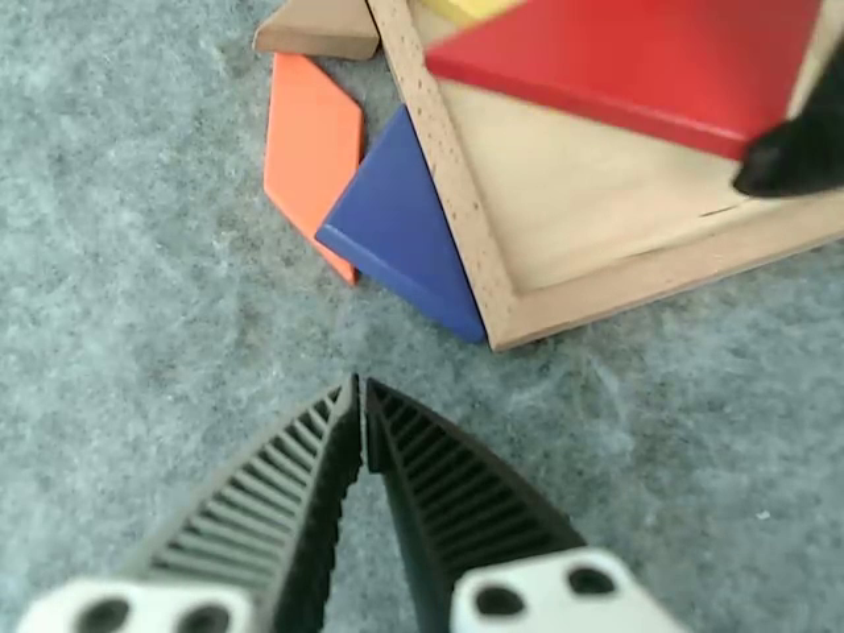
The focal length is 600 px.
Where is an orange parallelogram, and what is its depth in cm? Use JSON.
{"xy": [310, 139], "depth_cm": 14.9}
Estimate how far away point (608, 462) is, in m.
0.132
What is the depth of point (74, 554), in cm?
13.5
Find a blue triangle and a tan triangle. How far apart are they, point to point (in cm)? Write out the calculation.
Blue triangle: pixel (397, 218), depth ≈ 13.5 cm
Tan triangle: pixel (319, 27), depth ≈ 15.1 cm
Offset across the image ≈ 5.4 cm
Depth offset = 15.1 - 13.5 = 1.6 cm
Distance = √(offset across the image² + depth offset²) = √(5.4² + 1.6²) = 5.6 cm
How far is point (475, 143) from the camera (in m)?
0.142
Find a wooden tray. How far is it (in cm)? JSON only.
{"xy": [462, 224], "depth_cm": 13.3}
